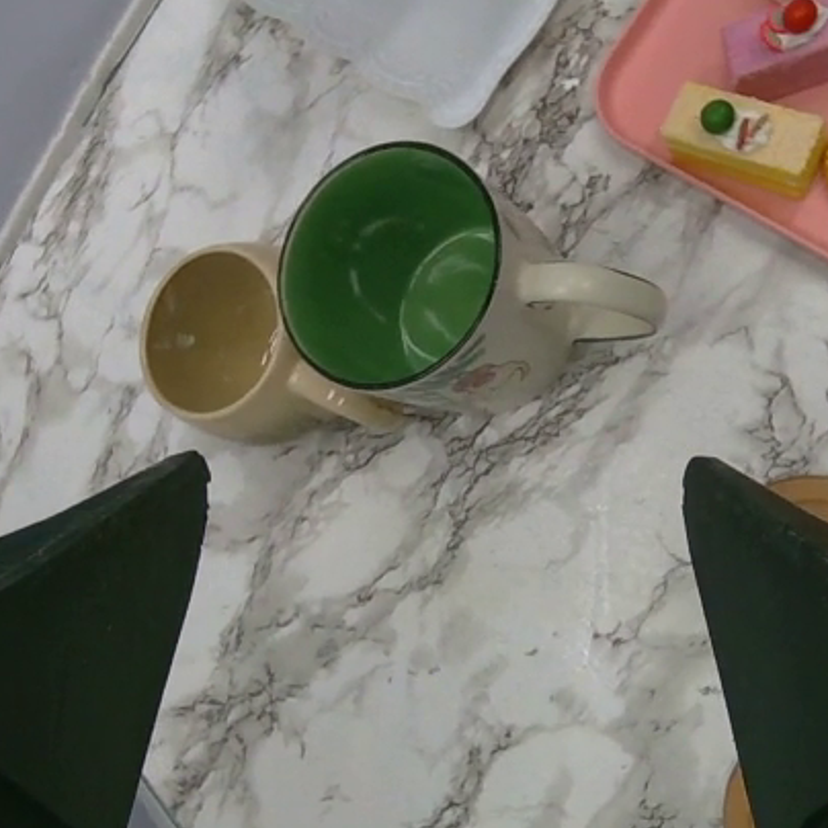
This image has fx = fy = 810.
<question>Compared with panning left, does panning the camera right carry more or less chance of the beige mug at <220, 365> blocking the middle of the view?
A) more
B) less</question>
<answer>B)</answer>
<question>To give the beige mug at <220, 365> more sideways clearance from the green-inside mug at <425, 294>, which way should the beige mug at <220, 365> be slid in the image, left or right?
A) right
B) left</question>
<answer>B)</answer>
